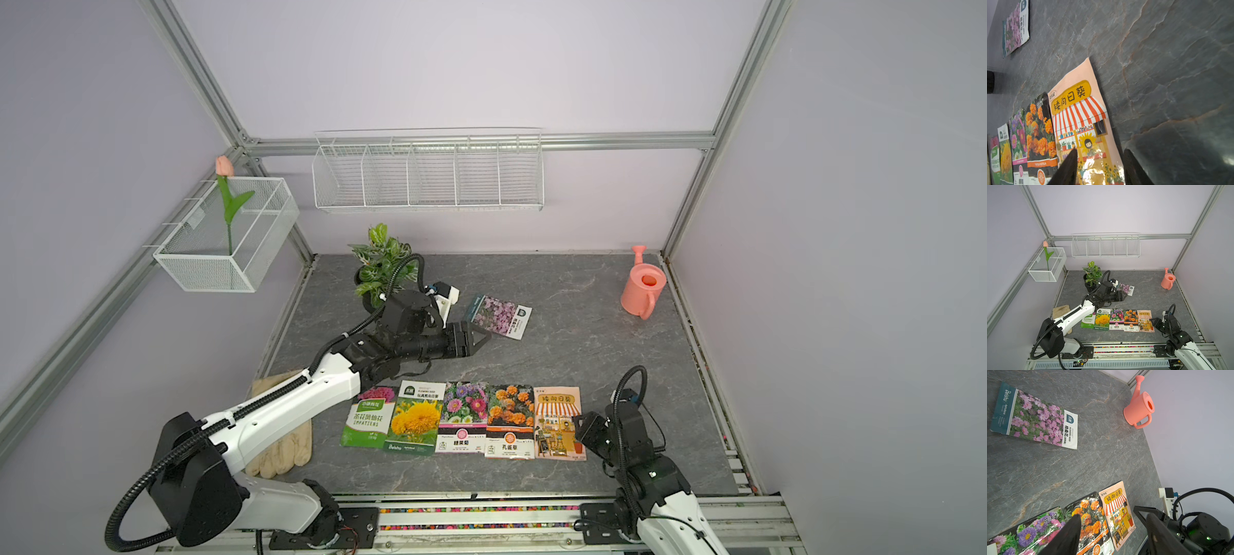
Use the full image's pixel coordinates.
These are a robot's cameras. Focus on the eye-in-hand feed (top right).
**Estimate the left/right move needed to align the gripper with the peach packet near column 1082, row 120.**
Should be 2.2 cm to the left.

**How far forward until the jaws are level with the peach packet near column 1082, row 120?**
Looks like 4.8 cm.

